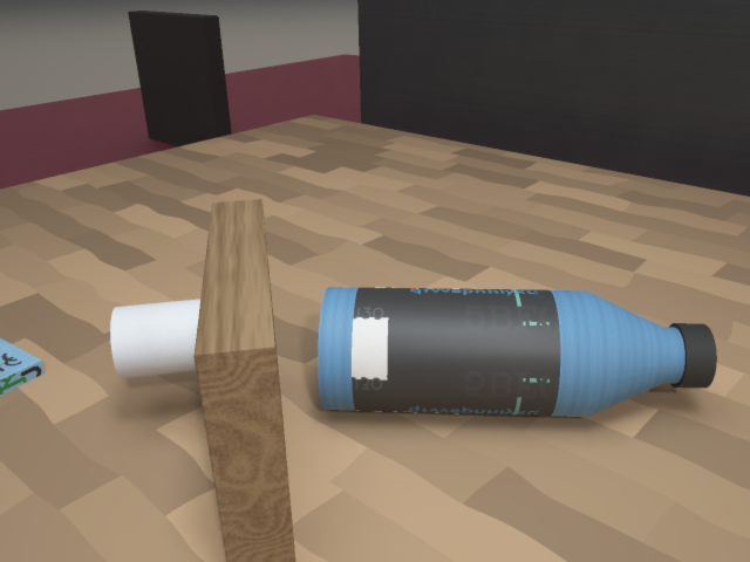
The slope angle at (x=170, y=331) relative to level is 52°.
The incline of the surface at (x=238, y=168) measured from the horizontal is 0°.
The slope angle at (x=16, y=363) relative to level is 1°.
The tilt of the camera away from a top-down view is 64°.
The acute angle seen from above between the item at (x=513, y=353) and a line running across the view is 4°.
